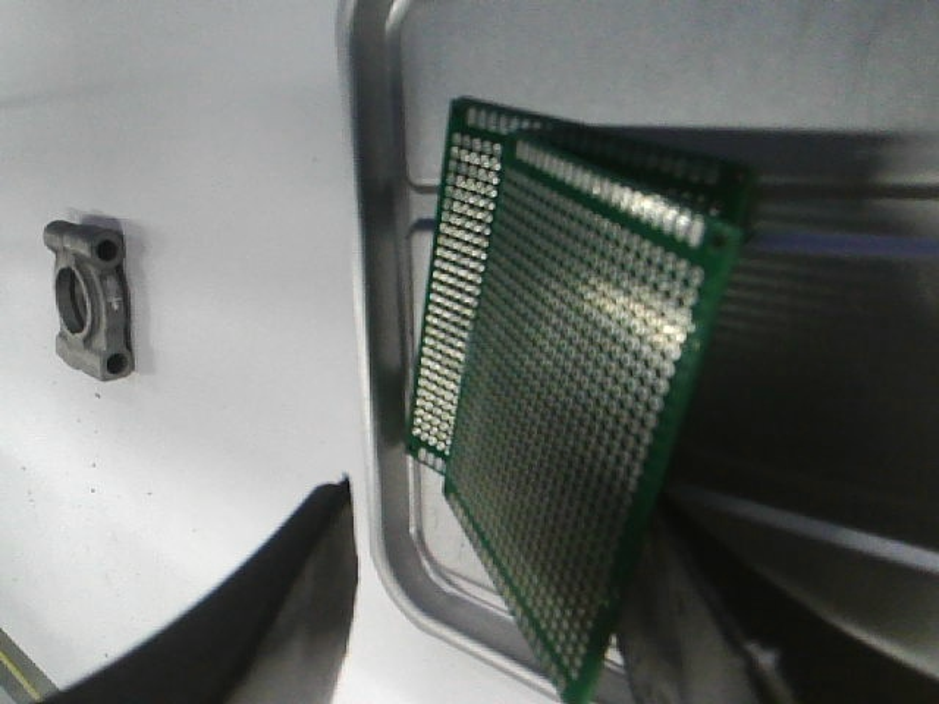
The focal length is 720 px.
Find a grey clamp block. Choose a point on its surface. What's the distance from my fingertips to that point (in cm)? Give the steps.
Where the fingertips would meet: pixel (483, 533), depth ≈ 11.7 cm
Grey clamp block: pixel (93, 341), depth ≈ 25.6 cm
Ahead = object depth - fingertip depth = 25.6 - 11.7 = 13.9 cm
Right of the fingertips ≈ -13.4 cm
Down from the fingertips ≈ -3.0 cm
Straight-line distance = sqrt(ahead^2 + right^2 + down^2) = sqrt(13.9^2 + (-13.4)^2 + (-3.0)^2) = 19.5 cm
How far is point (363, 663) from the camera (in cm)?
20.5
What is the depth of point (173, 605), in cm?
28.1
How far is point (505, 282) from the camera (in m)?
0.131
